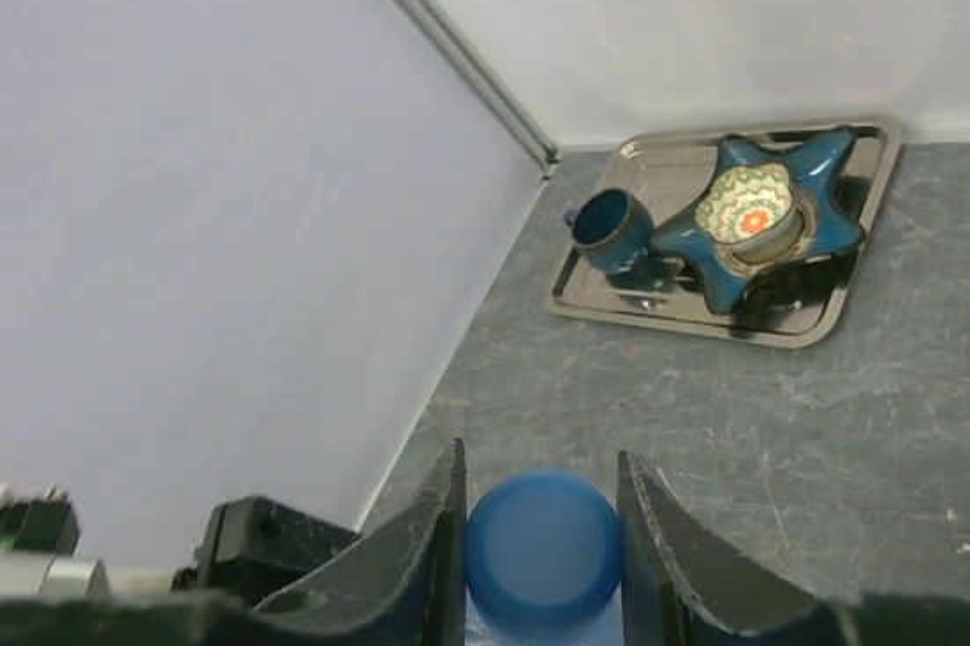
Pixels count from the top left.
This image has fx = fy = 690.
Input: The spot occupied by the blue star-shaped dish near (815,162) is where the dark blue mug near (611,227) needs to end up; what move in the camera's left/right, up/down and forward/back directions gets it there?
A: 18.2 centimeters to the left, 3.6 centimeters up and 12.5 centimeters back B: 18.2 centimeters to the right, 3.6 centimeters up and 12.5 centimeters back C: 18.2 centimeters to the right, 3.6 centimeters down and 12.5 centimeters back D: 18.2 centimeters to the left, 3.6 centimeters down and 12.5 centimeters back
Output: B: 18.2 centimeters to the right, 3.6 centimeters up and 12.5 centimeters back
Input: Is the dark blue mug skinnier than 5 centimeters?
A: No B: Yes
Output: A: No
